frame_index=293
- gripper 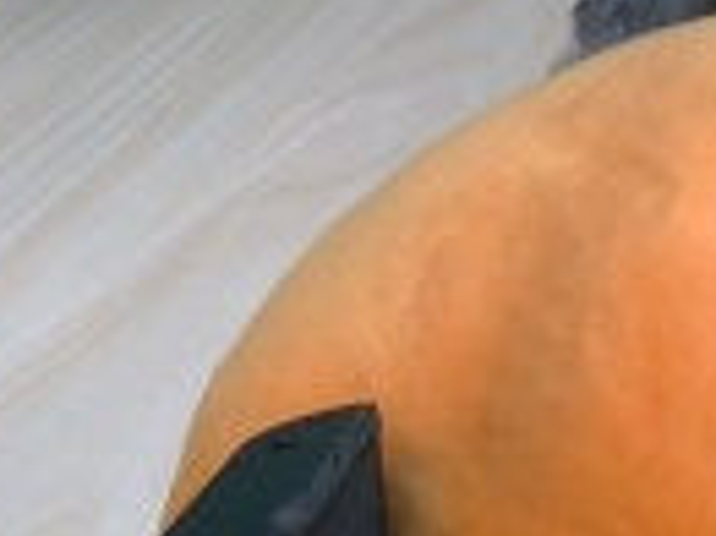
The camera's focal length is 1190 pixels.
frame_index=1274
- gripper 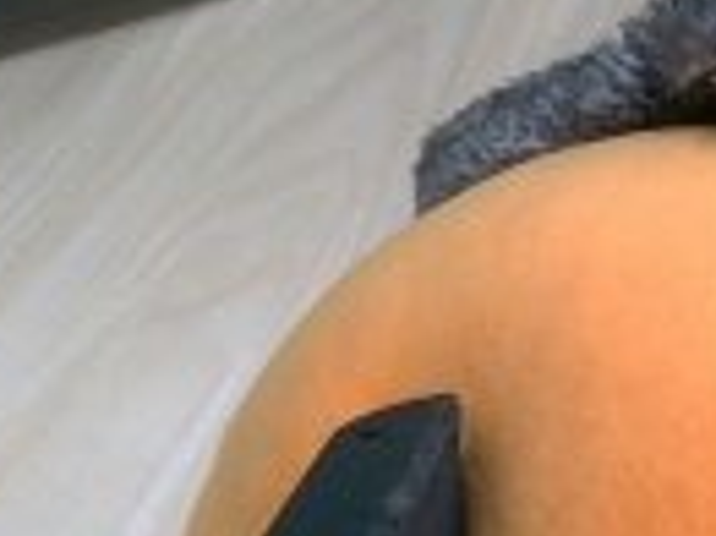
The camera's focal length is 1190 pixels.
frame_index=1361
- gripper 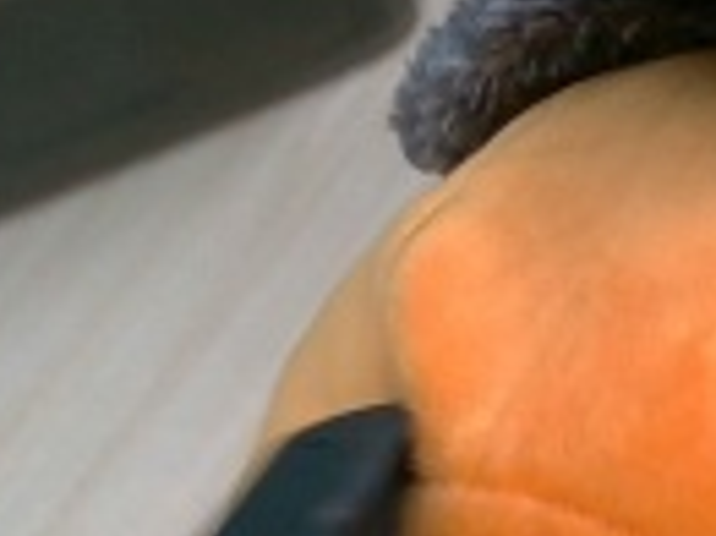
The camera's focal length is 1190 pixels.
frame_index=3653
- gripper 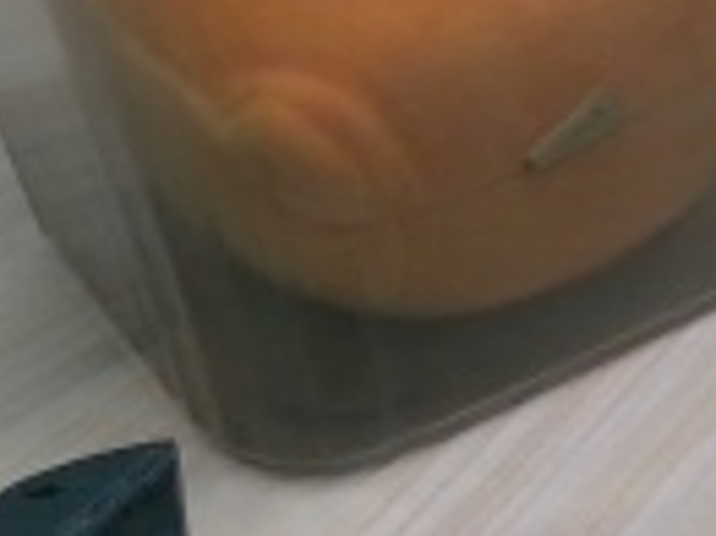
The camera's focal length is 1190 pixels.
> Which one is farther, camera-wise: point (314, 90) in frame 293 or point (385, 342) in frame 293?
point (314, 90) in frame 293
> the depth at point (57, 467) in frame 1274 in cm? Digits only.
23.9
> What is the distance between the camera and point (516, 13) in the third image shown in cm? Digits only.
14.3
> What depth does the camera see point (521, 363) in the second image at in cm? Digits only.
9.7
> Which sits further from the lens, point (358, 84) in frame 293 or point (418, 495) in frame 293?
point (358, 84) in frame 293
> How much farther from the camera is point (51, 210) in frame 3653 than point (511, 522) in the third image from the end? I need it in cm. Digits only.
18.2
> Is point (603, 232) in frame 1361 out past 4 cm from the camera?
yes
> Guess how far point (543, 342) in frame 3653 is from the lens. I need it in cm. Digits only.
23.4
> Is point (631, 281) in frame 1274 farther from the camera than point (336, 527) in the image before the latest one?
yes
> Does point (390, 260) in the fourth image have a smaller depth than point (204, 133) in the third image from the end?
yes
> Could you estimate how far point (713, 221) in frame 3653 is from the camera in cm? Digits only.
24.1
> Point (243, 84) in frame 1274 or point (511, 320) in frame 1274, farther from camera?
point (243, 84) in frame 1274
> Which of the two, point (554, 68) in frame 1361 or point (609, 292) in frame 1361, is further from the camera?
point (554, 68) in frame 1361
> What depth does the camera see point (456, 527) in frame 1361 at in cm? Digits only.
8.2
